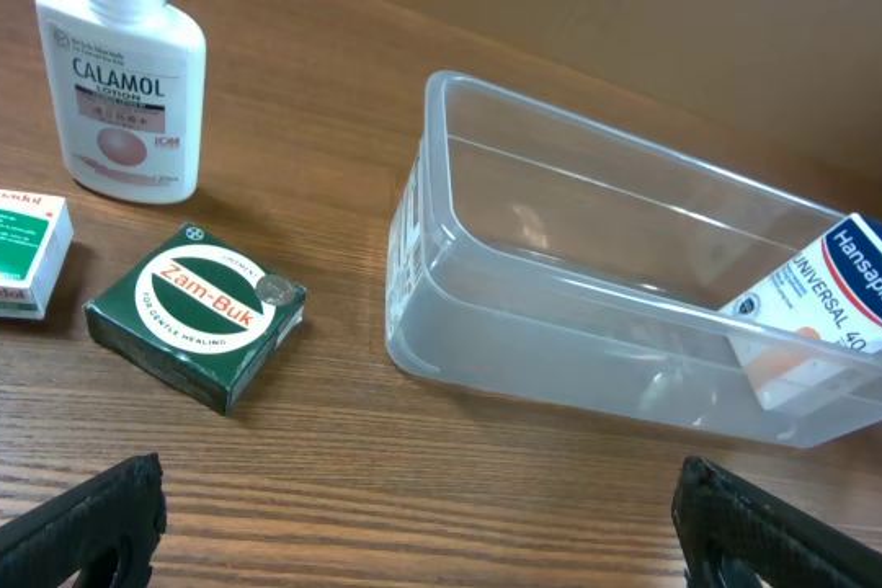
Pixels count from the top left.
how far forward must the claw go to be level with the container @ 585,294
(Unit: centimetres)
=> ~11.5 centimetres
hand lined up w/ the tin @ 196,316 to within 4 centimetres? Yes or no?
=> no
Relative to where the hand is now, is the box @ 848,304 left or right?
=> right
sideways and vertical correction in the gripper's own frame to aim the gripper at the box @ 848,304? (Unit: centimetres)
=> 25.8 centimetres to the right; 7.3 centimetres down
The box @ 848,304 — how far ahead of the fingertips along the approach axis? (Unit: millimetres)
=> ~213 millimetres
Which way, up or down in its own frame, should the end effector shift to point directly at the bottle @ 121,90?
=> up
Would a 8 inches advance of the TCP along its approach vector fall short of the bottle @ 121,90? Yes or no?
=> no
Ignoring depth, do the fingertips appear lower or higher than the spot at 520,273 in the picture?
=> lower
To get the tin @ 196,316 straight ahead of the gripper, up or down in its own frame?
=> down
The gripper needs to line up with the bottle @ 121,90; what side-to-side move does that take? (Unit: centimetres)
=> 12.6 centimetres to the left
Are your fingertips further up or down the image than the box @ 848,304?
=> down
